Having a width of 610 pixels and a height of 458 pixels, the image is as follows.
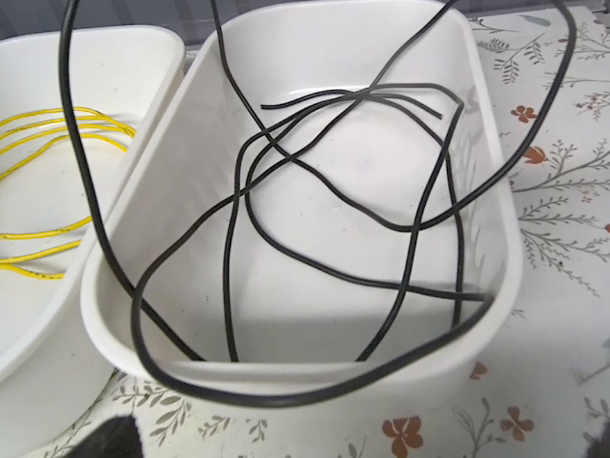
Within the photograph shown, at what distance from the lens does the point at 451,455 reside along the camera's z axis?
0.186 metres

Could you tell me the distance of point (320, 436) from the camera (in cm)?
20.1

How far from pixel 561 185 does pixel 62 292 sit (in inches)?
9.84

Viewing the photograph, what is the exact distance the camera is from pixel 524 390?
0.635ft

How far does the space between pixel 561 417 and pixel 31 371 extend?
0.198m

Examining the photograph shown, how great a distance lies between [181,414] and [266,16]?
22.7 cm

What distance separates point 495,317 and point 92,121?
0.308 meters

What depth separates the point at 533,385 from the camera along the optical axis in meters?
0.194

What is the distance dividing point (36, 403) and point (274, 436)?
0.088m

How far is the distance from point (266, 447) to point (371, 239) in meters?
0.105

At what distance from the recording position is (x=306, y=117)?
322 mm

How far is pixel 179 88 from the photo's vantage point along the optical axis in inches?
10.10

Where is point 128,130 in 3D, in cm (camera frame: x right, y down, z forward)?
(-11.8, -6.5, 33.3)

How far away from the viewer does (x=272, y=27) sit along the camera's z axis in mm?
312

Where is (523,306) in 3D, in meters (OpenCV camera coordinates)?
(0.105, 0.034, 0.215)

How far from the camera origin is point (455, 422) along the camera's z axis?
19.2 centimetres

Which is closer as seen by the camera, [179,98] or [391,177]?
[179,98]

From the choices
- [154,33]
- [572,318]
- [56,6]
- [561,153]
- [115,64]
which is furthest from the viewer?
[56,6]

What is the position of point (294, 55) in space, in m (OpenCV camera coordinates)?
(-0.006, -0.117, 0.326)

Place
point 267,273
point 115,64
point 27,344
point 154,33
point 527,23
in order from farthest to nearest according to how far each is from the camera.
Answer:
point 527,23
point 115,64
point 154,33
point 267,273
point 27,344

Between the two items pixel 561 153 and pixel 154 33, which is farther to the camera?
pixel 154 33

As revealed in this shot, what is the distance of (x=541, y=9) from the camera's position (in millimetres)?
415

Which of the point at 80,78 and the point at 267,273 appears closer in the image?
the point at 267,273
